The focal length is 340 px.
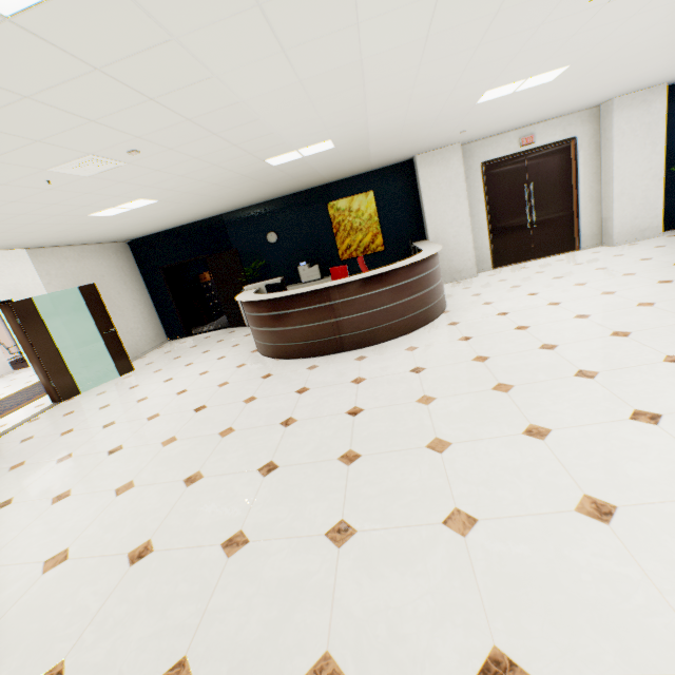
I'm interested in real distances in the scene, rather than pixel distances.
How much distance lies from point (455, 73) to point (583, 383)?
3.25 metres

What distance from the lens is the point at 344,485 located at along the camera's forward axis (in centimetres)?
258

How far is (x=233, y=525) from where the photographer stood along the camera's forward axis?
8.11 ft

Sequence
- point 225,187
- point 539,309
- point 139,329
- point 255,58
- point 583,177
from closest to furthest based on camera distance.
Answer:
point 255,58 < point 539,309 < point 225,187 < point 583,177 < point 139,329

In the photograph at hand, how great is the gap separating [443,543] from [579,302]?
4582mm

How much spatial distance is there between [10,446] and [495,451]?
22.0ft

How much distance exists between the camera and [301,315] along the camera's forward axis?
5.36 meters

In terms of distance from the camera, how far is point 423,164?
764 cm

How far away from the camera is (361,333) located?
5332 mm

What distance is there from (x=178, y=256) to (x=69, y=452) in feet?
20.7

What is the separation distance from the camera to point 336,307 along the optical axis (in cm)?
521

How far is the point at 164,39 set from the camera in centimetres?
183

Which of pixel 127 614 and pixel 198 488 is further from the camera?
pixel 198 488

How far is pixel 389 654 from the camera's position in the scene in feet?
4.96

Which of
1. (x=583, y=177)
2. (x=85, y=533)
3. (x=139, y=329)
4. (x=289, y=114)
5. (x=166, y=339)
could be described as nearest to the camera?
(x=85, y=533)

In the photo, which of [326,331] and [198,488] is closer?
[198,488]

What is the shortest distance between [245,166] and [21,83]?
311cm

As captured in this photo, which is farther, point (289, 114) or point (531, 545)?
point (289, 114)

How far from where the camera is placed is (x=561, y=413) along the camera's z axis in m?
2.75

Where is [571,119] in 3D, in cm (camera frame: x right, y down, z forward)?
(513, -478, 741)

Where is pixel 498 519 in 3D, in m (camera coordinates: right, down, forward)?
(0.95, 1.08, 2.00)

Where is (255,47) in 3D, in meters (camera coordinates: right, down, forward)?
(-0.51, -1.81, 2.11)

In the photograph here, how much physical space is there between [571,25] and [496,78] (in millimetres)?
929
